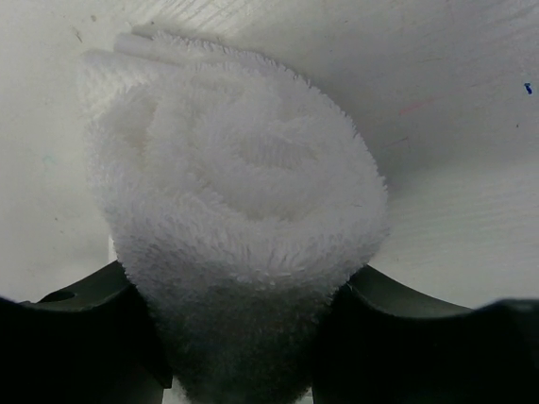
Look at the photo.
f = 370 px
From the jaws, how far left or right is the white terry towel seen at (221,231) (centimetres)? 0.4 to the left
